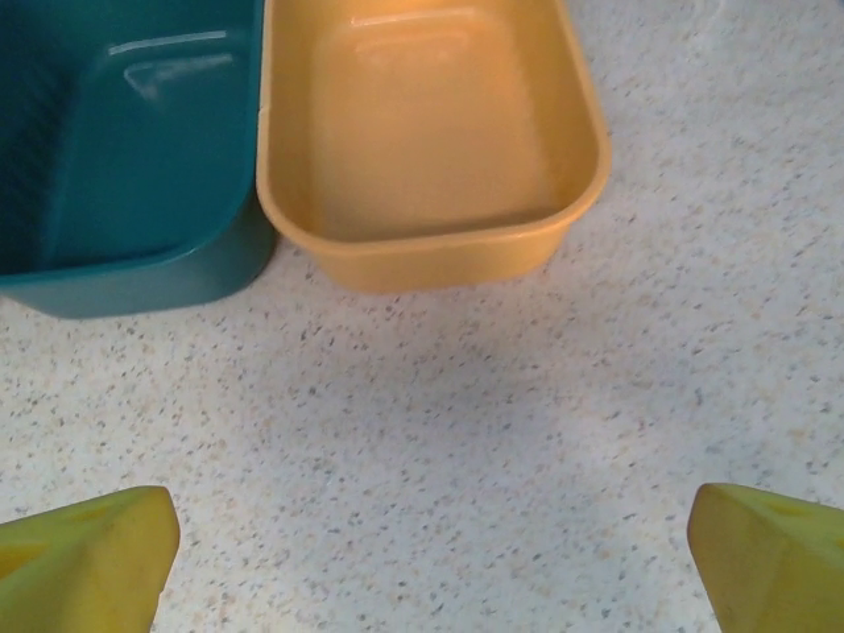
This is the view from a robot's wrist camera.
When the yellow bin at (435, 141) is moved to the teal bin at (129, 211), does it go right or left in the photo?
left
Should the gripper move up or down in the image if it needs to get closer to the yellow bin at (435, 141)?
up
